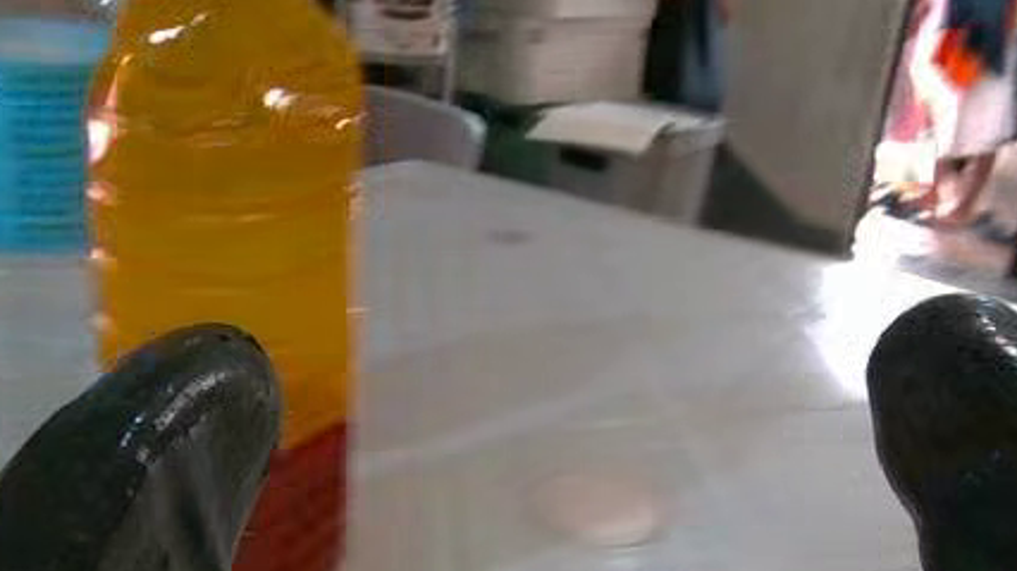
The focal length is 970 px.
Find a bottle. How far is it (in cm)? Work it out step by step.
Position in the image: (225, 96)
Edge pixels: (94, 232), (349, 242)
Span in the image = √((349 - 94)² + (242 - 232)²) = 255 px
Physical span ≈ 5.8 cm
Distance from the camera = focal length · physical span / span in the image = 970 · 5.8 / 255 = 22.1 cm
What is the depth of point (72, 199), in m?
0.252
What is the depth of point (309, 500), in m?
0.250
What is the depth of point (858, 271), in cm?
65.9
